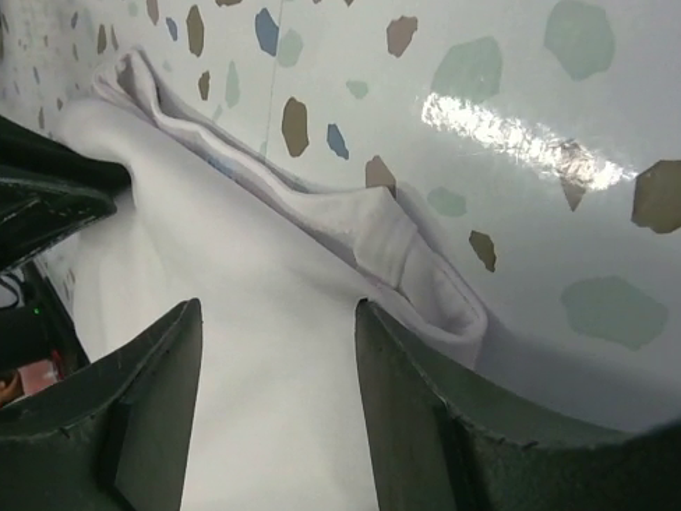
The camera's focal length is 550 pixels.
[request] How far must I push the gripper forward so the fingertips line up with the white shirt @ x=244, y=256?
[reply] 0.038 meters
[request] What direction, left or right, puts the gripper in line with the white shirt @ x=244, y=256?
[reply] left
